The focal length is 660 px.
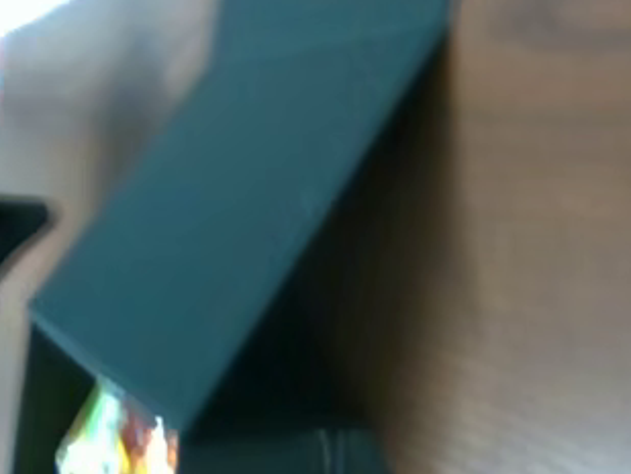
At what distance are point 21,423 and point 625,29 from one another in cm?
34.6

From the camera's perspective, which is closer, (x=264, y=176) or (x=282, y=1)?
(x=264, y=176)

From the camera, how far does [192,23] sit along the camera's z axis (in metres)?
0.430

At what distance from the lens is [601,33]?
19.9 cm

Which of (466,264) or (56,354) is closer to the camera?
(466,264)

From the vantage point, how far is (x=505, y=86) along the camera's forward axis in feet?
0.739

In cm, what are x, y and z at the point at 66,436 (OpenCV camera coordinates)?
(-14.2, 11.4, 37.9)

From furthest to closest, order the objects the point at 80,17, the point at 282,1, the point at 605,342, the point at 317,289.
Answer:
the point at 80,17 > the point at 282,1 > the point at 317,289 > the point at 605,342

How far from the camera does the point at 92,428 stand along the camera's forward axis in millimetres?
363

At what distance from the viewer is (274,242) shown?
0.235 metres

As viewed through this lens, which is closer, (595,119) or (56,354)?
(595,119)

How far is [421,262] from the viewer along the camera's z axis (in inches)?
9.73

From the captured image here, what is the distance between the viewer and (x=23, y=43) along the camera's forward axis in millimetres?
792

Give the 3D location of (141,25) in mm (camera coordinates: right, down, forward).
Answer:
(-131, -160, 501)

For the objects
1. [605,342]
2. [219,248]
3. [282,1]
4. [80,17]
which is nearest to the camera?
[605,342]

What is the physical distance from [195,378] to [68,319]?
0.128 m

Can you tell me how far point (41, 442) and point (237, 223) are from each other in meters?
0.205

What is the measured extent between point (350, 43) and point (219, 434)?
0.170 meters

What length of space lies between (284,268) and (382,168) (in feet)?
0.230

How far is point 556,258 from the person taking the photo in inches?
7.98

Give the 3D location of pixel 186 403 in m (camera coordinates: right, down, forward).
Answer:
(-0.041, 0.053, 0.211)

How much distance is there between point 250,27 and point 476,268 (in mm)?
212

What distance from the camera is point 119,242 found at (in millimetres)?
334
